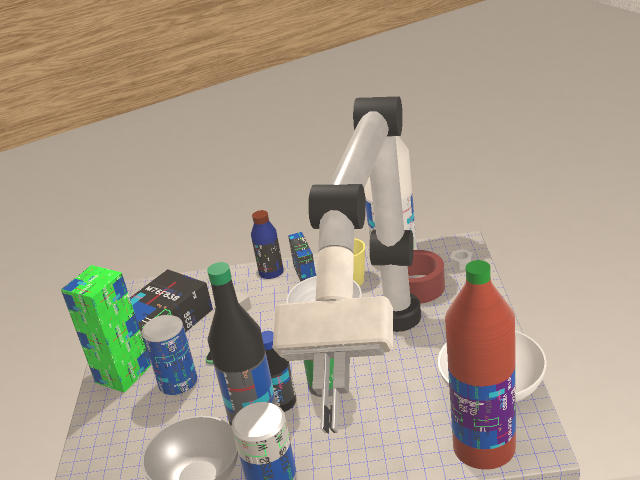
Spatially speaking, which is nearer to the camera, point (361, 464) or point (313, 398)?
point (361, 464)

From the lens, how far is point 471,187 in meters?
3.507

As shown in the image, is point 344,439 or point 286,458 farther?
point 344,439

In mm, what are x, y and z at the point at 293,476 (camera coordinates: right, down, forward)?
(-37, 334, 1170)

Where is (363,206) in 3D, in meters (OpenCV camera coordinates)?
(0.058, -0.045, 1.103)

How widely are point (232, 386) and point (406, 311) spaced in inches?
14.51

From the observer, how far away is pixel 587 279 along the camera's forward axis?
9.429ft

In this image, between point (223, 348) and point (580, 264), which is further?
point (580, 264)

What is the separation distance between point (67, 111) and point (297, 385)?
3621mm

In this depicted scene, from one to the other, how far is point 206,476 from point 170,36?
382.4 centimetres

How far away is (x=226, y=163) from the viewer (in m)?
4.006

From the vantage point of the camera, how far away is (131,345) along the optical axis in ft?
4.503

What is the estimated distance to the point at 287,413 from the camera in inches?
50.69

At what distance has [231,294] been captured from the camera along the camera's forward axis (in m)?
1.118

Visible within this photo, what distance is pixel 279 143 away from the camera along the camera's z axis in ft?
13.507

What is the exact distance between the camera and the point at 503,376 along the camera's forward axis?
41.76 inches

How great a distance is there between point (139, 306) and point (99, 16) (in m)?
3.342
